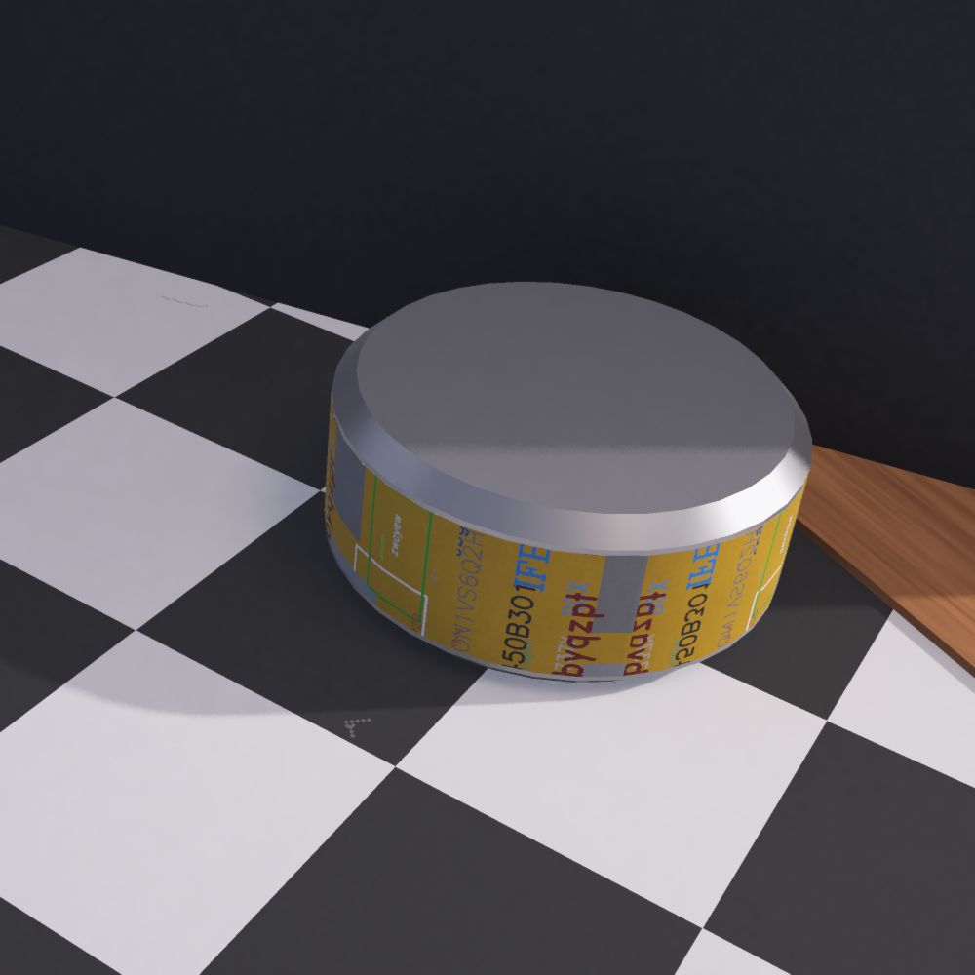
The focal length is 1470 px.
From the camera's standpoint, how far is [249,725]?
230 mm

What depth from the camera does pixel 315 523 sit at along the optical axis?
275mm

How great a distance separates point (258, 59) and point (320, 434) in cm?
8.2

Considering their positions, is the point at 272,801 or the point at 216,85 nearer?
the point at 272,801

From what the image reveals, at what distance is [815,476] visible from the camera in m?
0.30

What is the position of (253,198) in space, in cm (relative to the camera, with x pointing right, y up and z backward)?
(-5.2, 6.5, -33.1)

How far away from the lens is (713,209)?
294 mm

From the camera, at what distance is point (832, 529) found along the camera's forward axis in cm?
28.8

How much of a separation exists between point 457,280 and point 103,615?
4.59 inches

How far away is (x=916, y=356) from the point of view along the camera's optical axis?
29.5cm

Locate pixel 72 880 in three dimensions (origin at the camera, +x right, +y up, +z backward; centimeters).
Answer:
(-5.7, -5.4, -20.2)

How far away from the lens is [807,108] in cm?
27.8

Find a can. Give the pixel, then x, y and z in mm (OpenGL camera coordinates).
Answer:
(562, 480), at (12, 1, -233)

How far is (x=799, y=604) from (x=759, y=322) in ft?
0.21

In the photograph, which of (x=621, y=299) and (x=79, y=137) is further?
(x=79, y=137)

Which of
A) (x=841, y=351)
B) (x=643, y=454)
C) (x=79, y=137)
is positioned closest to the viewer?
(x=643, y=454)

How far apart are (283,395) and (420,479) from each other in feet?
0.28

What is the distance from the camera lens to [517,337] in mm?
269
